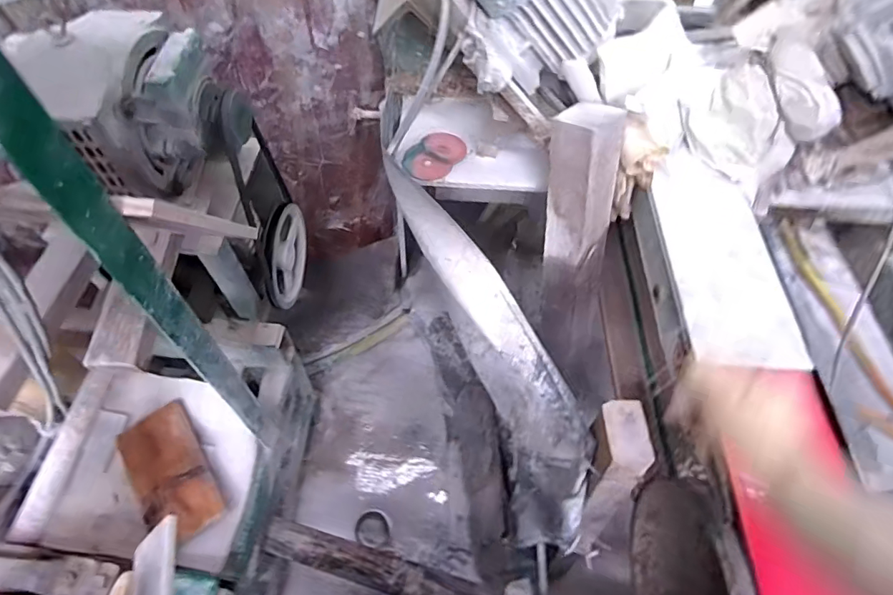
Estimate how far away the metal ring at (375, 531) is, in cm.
122.1
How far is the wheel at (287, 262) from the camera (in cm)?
100.2
